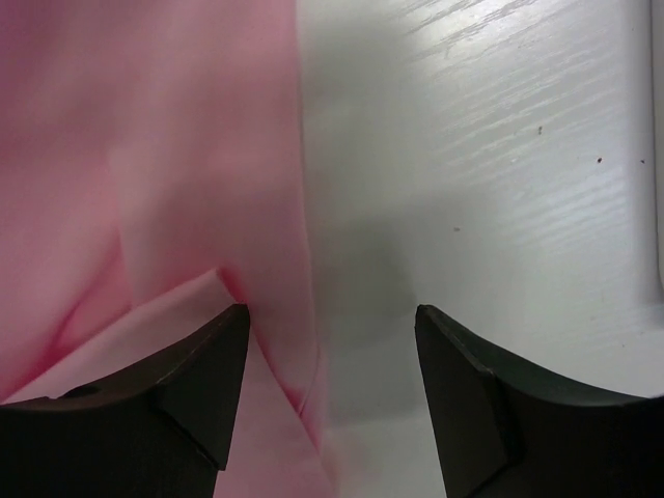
Tell me the distance between the camera and the spot at pixel x=501, y=256.
(A) 4.4 centimetres (B) 9.9 centimetres (C) 6.6 centimetres (D) 14.8 centimetres

D

Of the spot at pixel x=308, y=413 and the spot at pixel x=449, y=263, is the latter farther from the camera?
(A) Yes (B) No

B

Is the spot at pixel x=545, y=388 nearer than 3 centimetres to the camera or not?
(A) No (B) Yes

A

